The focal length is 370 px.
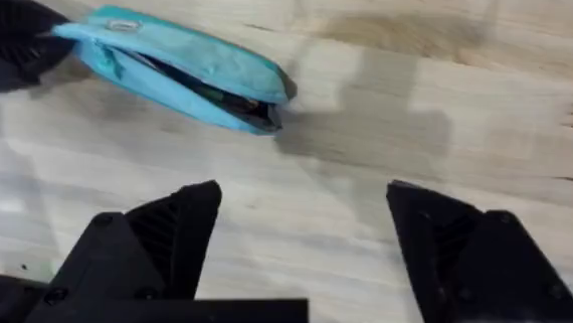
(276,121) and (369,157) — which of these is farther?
(369,157)

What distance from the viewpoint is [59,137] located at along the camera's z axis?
465 mm

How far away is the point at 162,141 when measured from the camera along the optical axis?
1.485 ft

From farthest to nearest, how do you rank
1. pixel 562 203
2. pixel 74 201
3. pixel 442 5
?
pixel 74 201 > pixel 562 203 > pixel 442 5

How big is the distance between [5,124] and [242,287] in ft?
1.18

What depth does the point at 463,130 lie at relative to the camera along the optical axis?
0.41 m

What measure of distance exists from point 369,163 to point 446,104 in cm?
10.9

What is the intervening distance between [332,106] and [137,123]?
234mm

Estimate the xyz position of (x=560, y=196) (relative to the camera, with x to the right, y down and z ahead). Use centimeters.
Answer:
(32.3, 4.2, 41.9)

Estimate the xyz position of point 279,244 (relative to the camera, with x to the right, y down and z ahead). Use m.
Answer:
(-0.008, 0.106, 0.472)

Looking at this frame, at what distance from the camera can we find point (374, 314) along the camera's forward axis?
1.588ft

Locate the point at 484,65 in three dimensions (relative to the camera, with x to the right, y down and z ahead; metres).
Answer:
(0.215, -0.104, 0.392)

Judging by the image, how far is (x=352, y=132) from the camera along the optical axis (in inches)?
16.75

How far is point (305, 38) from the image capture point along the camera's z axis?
0.40 m

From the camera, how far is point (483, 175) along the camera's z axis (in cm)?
42.3

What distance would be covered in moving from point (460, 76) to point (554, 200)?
0.619 feet

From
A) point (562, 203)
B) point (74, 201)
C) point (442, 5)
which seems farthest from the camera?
point (74, 201)

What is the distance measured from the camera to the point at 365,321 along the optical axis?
48.8cm

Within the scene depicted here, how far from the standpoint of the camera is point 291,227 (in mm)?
465

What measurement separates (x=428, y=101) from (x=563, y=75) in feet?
0.47

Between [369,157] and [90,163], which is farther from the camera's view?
[90,163]

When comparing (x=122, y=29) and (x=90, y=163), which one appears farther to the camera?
(x=90, y=163)

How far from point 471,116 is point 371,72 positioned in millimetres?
124
